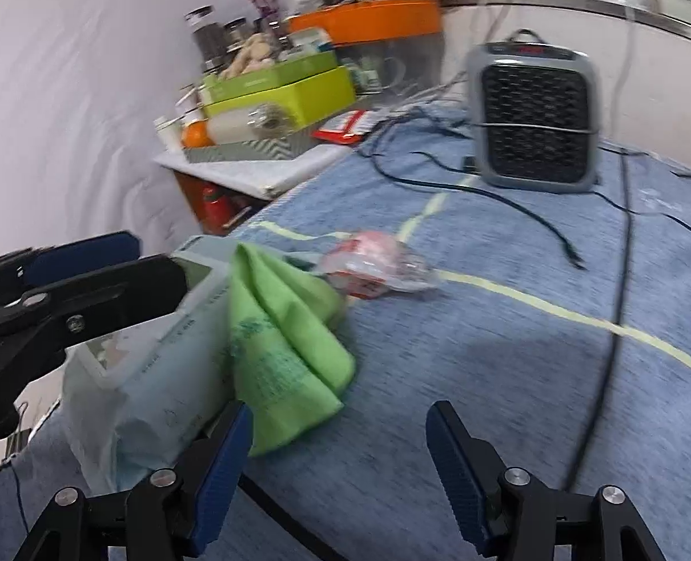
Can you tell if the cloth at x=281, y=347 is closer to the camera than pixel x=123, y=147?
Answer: yes
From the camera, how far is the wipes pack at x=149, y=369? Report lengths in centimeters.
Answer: approx. 13.6 centimeters
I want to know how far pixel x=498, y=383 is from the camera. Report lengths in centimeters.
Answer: approx. 15.1 centimeters
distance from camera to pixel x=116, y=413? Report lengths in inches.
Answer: approx. 4.8 inches
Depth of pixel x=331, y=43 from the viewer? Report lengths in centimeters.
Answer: approx. 55.2 centimeters
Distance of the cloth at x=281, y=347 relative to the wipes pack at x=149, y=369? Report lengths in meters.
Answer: approx. 0.062 meters
